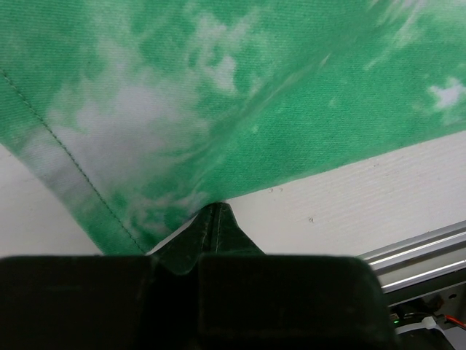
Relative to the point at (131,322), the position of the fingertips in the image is higher.
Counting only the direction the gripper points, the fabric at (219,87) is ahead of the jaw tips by 0.6 centimetres.
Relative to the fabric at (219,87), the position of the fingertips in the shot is lower.
